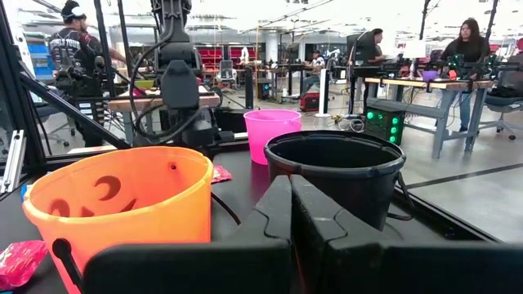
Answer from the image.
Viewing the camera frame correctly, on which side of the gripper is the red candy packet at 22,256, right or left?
left
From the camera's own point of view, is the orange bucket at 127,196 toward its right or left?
left
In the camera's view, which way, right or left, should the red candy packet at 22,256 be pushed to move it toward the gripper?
right
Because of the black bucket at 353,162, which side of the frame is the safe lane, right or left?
left
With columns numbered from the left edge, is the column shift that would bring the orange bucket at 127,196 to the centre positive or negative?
positive
